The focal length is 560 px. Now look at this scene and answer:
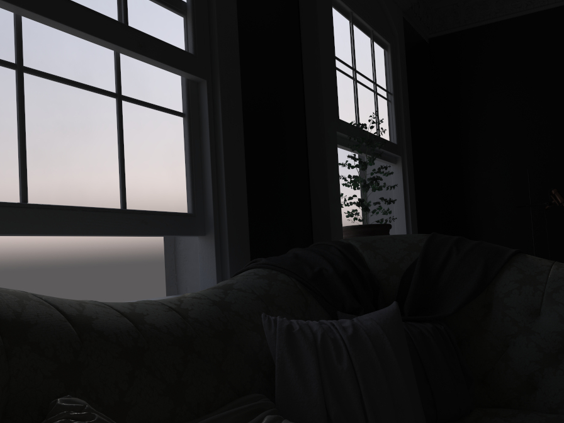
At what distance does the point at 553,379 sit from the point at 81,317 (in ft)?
5.62

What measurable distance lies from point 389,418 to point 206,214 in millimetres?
1327

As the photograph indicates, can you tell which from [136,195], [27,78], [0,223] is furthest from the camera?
[136,195]

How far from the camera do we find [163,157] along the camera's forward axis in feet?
7.95

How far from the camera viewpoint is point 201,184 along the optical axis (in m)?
2.59

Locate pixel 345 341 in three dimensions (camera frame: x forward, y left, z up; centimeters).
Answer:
(167, -19, -39)

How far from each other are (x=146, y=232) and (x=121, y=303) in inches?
29.7

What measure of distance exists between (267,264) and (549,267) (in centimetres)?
114

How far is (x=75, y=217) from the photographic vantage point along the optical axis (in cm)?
197

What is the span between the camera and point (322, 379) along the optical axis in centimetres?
159

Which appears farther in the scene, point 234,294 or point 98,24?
point 98,24

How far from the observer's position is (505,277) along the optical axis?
224cm

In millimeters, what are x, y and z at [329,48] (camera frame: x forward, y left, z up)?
(3771, -319, 1093)

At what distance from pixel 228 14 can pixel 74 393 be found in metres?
2.12

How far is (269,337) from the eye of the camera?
5.50ft

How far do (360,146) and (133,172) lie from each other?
2145mm

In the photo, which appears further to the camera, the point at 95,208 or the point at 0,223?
the point at 95,208

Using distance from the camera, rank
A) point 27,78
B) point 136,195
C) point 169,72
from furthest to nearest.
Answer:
point 169,72
point 136,195
point 27,78

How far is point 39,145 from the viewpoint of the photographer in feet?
6.25

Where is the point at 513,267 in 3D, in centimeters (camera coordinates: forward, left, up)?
(226, -95, -23)

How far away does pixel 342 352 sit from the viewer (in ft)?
5.43

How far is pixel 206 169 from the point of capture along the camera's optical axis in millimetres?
2590

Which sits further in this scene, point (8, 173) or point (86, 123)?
point (86, 123)
